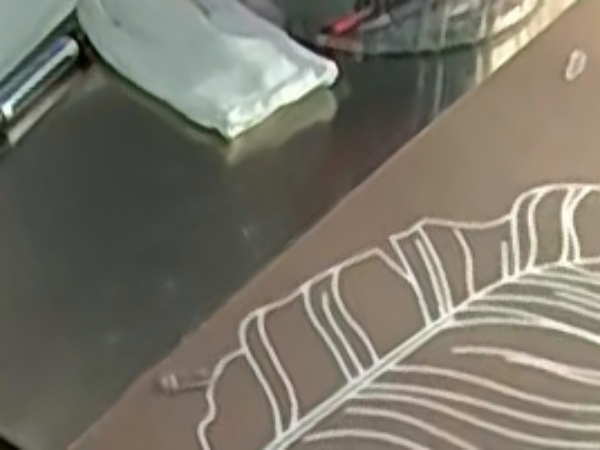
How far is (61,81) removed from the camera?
28.21 inches

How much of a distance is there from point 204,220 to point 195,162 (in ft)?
0.22

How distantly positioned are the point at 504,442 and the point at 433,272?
100 mm

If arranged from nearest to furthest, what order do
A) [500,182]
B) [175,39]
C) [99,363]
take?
[99,363] → [500,182] → [175,39]

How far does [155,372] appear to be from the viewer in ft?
1.76

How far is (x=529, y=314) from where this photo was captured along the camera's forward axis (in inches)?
22.49

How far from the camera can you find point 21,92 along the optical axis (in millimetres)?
689

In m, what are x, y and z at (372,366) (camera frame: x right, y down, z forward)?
(0.031, 0.060, 0.545)

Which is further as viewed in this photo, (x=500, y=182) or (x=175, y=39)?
(x=175, y=39)

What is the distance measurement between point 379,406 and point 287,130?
0.696 ft

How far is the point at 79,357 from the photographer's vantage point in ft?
1.84

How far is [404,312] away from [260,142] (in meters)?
0.16

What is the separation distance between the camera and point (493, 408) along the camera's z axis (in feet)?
1.75

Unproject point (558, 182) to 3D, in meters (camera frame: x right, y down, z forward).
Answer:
(0.127, -0.021, 0.641)

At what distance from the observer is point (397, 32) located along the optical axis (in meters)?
0.75

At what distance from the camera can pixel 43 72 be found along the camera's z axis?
2.310ft

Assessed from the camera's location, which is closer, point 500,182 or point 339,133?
point 500,182

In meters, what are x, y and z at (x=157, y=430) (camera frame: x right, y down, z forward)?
(-0.057, 0.083, 0.512)

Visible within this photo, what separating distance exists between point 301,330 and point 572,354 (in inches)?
4.57

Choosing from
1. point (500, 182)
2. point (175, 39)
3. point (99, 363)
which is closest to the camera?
point (99, 363)

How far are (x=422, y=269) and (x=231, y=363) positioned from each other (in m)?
0.10

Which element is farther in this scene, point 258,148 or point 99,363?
point 258,148

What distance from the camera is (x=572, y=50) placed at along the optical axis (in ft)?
2.42
